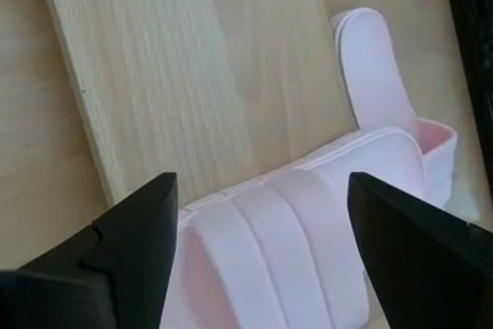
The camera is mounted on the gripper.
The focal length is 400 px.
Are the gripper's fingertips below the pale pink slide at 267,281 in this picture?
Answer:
no
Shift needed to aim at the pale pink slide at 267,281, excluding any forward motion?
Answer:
0.01 meters right and 0.08 meters down
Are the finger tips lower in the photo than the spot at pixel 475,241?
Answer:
no
